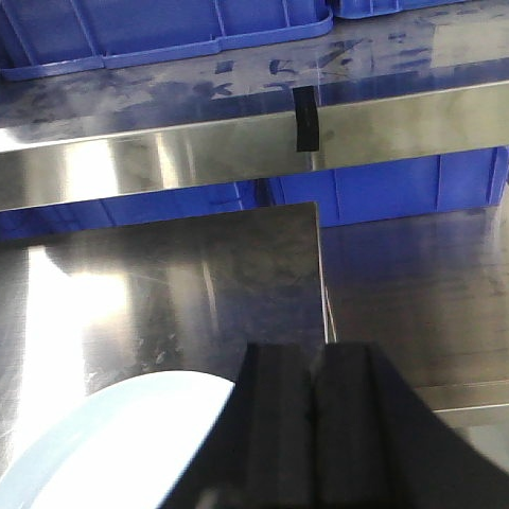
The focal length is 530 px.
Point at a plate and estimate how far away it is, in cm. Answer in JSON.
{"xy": [121, 450], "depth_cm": 33.5}
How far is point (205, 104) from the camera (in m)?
0.44
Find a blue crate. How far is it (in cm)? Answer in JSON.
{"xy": [52, 37], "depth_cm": 55.6}
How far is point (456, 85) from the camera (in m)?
0.40
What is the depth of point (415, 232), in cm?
106.2
